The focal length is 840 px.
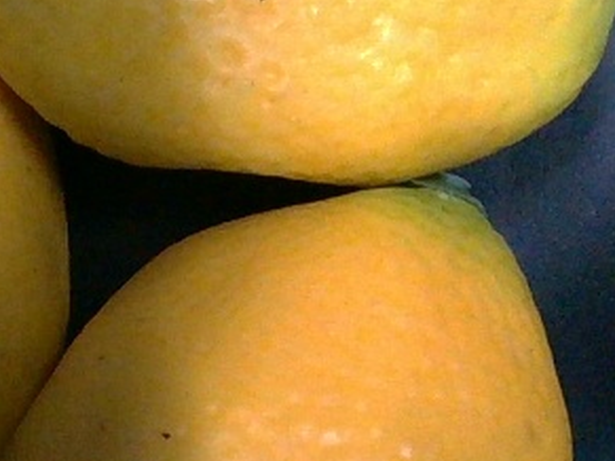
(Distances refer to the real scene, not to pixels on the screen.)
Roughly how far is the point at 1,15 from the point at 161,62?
0.067ft

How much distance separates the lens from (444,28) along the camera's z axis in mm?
87

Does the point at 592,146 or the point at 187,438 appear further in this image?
the point at 592,146

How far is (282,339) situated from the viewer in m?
0.08

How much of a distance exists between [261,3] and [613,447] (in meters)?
0.08

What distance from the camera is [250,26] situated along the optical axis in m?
0.08

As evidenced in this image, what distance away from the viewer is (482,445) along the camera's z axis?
7.8cm

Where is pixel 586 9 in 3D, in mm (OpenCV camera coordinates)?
(29, -23, 95)

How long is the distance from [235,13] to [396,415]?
4.1 centimetres

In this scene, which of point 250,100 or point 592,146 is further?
point 592,146

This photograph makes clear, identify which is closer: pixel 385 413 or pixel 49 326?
pixel 385 413

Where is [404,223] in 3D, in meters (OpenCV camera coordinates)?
(0.010, -0.001, 0.090)

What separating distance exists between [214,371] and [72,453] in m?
0.02

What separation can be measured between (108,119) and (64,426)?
0.03 metres

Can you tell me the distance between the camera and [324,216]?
0.297 feet

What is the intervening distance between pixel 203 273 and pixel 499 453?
0.03 meters

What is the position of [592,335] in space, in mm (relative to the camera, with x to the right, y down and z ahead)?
(41, 15, 127)

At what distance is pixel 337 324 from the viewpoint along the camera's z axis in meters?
0.08

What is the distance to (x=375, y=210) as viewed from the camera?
0.09 metres

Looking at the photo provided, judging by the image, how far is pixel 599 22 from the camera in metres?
0.10

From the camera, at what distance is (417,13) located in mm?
86
